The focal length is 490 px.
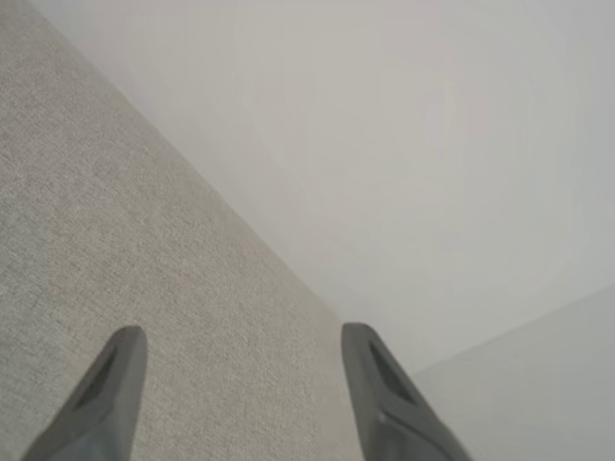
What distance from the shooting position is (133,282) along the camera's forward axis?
9.64 inches

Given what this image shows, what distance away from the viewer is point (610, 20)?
545mm

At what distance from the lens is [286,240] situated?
2.282 feet

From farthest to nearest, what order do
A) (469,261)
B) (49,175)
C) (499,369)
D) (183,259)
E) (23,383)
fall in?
(499,369), (469,261), (183,259), (49,175), (23,383)

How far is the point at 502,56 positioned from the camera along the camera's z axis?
56.2 centimetres

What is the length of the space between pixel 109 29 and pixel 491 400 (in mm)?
885

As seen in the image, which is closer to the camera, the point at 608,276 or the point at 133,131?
the point at 133,131

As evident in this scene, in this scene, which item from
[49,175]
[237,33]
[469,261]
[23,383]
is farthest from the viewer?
[469,261]

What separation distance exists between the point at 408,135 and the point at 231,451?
0.465m

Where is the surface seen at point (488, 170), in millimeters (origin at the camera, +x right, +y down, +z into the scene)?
(224, -74, 647)

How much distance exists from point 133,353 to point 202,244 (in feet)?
0.793

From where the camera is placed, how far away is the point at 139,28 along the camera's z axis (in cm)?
52.0

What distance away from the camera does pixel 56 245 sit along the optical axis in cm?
21.5

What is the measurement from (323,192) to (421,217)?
139 millimetres

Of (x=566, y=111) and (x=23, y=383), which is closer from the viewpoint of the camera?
(x=23, y=383)

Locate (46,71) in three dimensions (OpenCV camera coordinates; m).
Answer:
(-0.163, -0.100, 0.294)

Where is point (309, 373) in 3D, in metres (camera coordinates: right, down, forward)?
(0.001, 0.102, 0.346)

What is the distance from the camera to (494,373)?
2.953ft

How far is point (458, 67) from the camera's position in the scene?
22.27 inches

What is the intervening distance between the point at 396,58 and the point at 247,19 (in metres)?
0.165

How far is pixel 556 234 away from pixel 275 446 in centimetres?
57.8

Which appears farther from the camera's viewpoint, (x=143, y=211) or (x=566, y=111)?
(x=566, y=111)

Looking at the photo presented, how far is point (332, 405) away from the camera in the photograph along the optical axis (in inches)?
13.68
